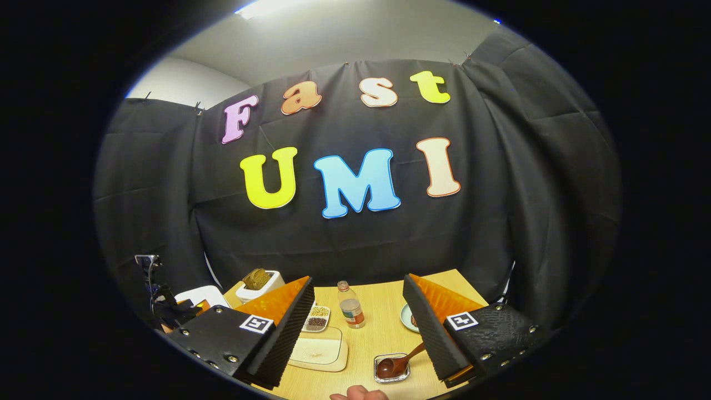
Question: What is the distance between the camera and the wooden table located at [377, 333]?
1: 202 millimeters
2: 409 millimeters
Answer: 2

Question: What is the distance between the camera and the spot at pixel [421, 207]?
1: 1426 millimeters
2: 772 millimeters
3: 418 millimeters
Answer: 2

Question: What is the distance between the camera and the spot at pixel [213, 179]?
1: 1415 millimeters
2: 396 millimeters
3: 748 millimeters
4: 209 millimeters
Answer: 3

